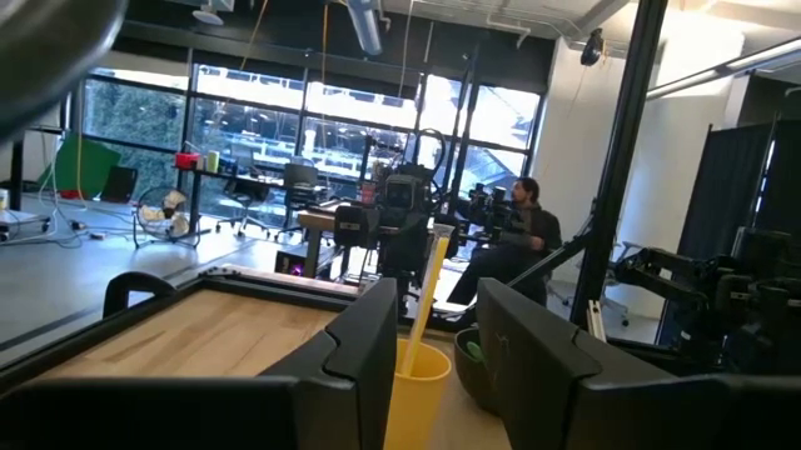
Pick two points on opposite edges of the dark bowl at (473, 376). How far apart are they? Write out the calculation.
Actual size ~ 10.6 cm
Edges: (462, 330), (481, 406)
Size in pixels = sqrt((481 - 462)**2 + (406 - 330)**2) = 78 px
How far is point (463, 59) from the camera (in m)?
4.545
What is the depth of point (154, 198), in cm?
442.8
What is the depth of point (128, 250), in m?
3.641
